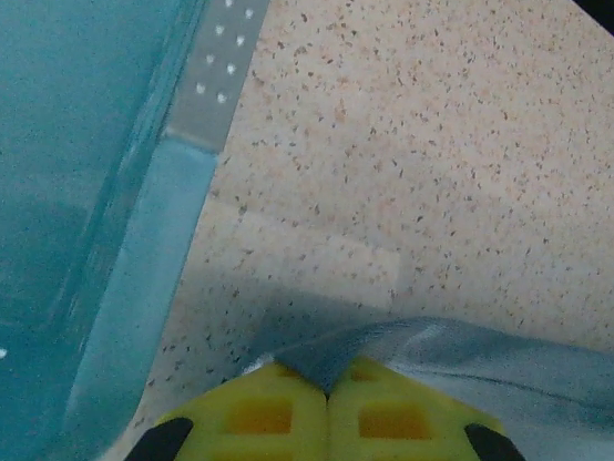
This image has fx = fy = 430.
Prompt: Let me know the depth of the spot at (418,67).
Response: Approximately 21.6 cm

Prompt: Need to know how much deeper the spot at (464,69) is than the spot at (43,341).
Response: Approximately 9.4 cm

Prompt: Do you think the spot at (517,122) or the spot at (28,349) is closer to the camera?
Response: The spot at (28,349)

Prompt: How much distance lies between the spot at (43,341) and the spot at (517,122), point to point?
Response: Approximately 25.6 cm

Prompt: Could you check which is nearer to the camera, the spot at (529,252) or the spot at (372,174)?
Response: The spot at (372,174)

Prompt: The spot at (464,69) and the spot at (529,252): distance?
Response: Approximately 11.4 cm

